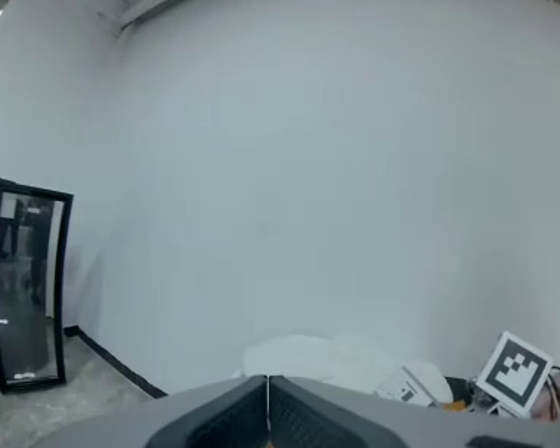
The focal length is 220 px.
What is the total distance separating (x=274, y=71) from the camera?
3.064ft

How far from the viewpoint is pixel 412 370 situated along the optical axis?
498 mm

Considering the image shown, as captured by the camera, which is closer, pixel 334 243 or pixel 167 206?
pixel 334 243

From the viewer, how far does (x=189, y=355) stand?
832 millimetres

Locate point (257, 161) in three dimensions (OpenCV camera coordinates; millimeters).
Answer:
(-84, -244, 876)

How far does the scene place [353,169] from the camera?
759 mm

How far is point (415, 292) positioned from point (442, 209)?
27.7 cm

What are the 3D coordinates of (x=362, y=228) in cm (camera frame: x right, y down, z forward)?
(26.9, 0.9, 71.5)

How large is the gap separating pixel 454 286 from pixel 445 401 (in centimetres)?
34.5

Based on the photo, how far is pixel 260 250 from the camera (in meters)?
0.808

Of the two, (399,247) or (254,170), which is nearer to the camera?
(399,247)

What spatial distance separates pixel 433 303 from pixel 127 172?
1567 millimetres

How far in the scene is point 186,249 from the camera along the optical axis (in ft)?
3.010

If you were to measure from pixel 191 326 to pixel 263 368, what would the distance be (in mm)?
495

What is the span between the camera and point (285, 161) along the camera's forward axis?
839 mm

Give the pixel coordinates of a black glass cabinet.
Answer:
(12, 284)

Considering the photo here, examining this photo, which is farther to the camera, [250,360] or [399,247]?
[399,247]

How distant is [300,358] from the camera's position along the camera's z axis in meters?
0.538
